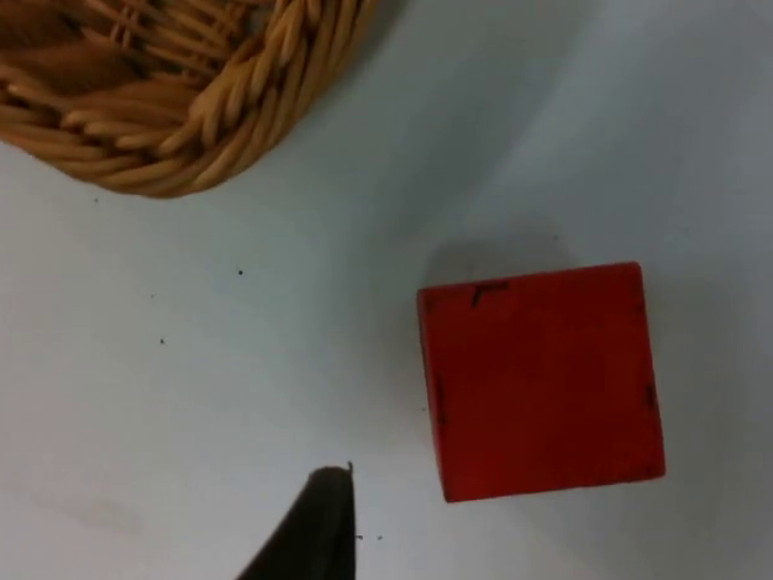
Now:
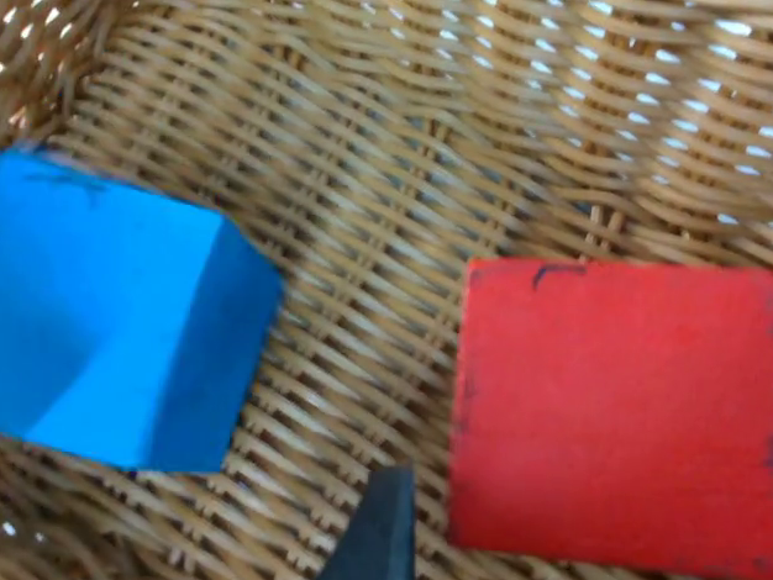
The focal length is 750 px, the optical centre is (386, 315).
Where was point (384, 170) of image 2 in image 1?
out of view
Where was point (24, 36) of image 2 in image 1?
out of view
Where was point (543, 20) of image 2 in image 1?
out of view
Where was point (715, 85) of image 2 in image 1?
out of view
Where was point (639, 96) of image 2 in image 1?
out of view
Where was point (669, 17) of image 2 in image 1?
out of view
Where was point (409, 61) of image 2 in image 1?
out of view
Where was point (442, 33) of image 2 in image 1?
out of view
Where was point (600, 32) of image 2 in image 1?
out of view
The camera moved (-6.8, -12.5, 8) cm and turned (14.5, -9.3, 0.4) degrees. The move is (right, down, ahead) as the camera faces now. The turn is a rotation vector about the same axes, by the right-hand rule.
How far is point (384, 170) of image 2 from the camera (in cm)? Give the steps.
Same point in image 1: out of view, so can't triangulate
Depth by eye ≈ 19.1 cm
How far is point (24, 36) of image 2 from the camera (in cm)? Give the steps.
Same point in image 1: out of view, so can't triangulate
Depth by eye ≈ 19.9 cm
